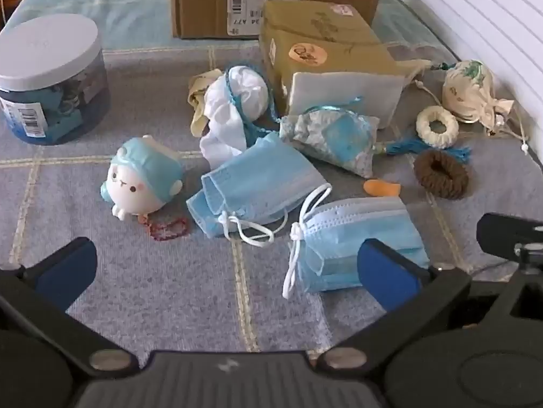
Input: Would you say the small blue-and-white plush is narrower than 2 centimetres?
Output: No
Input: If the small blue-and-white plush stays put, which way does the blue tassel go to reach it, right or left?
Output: Left
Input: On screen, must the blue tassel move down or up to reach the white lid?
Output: Up
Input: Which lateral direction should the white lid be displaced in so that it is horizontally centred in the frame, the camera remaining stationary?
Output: Right
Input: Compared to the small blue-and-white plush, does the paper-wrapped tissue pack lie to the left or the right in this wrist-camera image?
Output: Right
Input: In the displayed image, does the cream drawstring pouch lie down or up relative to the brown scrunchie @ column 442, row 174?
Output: Up
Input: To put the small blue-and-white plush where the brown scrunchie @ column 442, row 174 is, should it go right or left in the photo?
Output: Right
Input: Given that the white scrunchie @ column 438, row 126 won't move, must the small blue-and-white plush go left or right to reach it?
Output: Right
